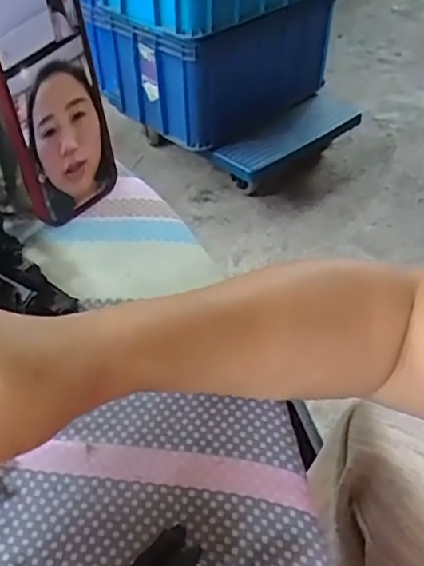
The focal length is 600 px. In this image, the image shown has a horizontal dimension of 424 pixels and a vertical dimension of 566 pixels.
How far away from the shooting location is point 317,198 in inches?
76.07

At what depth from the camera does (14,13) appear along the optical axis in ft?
1.171

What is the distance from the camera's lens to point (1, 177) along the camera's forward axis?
0.429m

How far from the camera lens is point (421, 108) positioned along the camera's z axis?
233.2cm

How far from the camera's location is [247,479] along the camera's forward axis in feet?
0.947

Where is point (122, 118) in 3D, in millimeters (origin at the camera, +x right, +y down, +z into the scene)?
(-308, -561, 2061)

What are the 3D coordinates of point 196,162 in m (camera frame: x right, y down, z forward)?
(-0.056, -0.405, 2.046)

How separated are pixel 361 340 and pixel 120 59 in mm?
1754

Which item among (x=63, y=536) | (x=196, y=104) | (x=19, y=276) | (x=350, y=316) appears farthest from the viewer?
(x=196, y=104)

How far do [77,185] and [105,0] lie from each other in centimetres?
156.1

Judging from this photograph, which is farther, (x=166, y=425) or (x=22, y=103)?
(x=22, y=103)

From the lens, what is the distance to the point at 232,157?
177.6cm

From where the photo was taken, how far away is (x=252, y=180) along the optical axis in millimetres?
1762

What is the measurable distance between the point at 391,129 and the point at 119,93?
0.954m

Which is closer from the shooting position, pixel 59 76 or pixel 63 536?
pixel 63 536

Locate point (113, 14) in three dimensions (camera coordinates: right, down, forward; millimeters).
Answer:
(-289, -784, 1771)

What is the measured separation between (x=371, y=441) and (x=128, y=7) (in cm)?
160.5

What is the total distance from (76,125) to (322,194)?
1.609m

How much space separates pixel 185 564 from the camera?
9.40 inches

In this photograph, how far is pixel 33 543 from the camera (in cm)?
26.4

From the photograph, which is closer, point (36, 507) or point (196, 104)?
point (36, 507)

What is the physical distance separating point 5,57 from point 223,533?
294mm

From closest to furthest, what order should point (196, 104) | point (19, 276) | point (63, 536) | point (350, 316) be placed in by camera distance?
1. point (63, 536)
2. point (350, 316)
3. point (19, 276)
4. point (196, 104)
